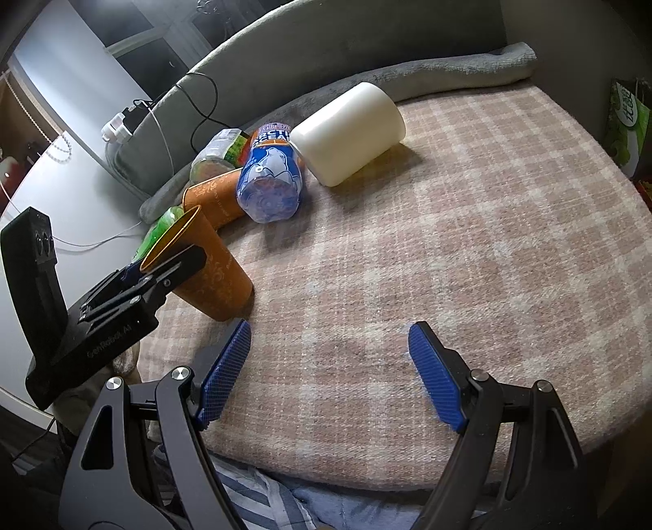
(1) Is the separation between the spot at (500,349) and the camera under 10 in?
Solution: Yep.
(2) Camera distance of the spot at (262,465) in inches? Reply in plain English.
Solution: The spot at (262,465) lies at roughly 5.3 in from the camera.
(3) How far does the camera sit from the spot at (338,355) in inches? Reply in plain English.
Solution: The estimated depth of the spot at (338,355) from the camera is 6.2 in.
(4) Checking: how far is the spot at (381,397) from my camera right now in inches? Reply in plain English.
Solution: The spot at (381,397) appears at a camera distance of 5.2 in.
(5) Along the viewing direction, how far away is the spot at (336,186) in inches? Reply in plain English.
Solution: The spot at (336,186) has a depth from the camera of 9.4 in.
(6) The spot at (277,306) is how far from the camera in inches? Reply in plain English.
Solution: The distance between the lens and the spot at (277,306) is 8.1 in.
